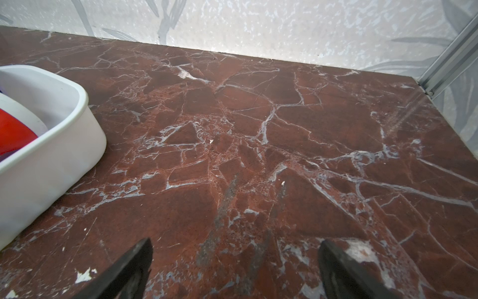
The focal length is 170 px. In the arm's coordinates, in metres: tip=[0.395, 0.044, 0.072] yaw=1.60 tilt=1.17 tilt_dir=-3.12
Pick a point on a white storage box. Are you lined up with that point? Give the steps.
White storage box: at (38, 172)
Where the gripper would land if lowered straight down: (232, 265)
Offset right in the image ≈ -0.163 m
Offset up in the image ≈ 0.052 m
Image right, in the arm's axes = (cos(yaw), sin(yaw)) = (cos(1.60), sin(1.60)) = (-0.029, 1.000)
Image up, in the arm's axes = (-sin(yaw), cos(yaw)) = (-1.000, -0.029)
Move = offset right * image right + offset up * image up = -0.163 * (-0.029, 1.000) + 0.052 * (-1.000, -0.029) = (-0.047, -0.165) m
Target = tip + move = (0.395, 0.044) + (-0.047, -0.165) = (0.348, -0.121) m
Distance to move = sqrt((-0.047)^2 + (-0.165)^2) = 0.172 m
Lined up (within 0.02 m)? 0.172 >= 0.02, so no
